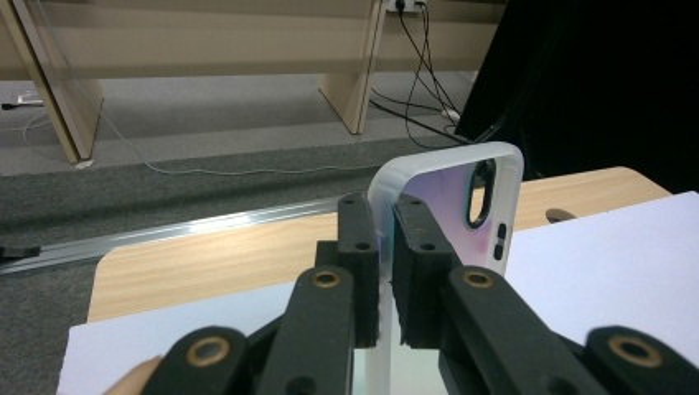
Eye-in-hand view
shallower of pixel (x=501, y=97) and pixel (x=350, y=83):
Pixel (x=501, y=97).
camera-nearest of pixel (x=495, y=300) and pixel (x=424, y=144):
Pixel (x=495, y=300).
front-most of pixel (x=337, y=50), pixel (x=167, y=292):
Pixel (x=167, y=292).
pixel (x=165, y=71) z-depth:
4 feet.
